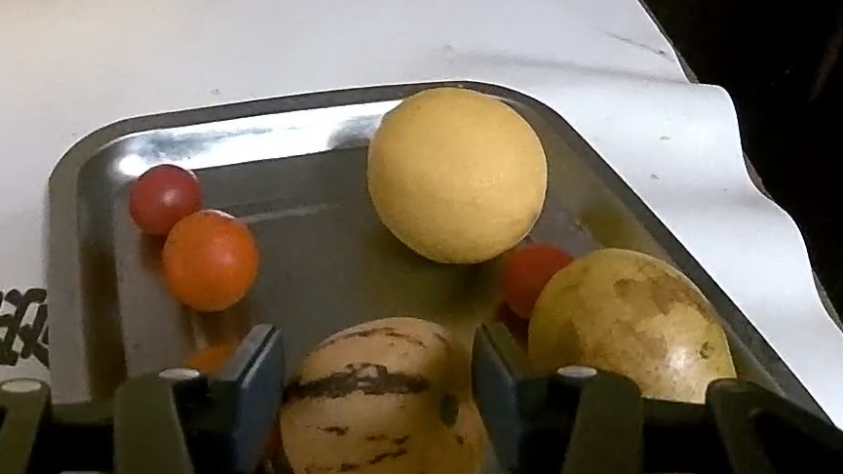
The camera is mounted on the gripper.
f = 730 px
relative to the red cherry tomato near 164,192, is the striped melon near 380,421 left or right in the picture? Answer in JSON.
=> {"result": "right"}
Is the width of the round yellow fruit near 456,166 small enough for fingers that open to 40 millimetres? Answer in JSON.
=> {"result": false}
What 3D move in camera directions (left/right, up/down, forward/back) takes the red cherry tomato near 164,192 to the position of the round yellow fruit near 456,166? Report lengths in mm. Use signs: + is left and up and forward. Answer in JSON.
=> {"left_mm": -94, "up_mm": 9, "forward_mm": -16}
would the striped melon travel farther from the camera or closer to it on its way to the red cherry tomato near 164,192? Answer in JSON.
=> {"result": "farther"}
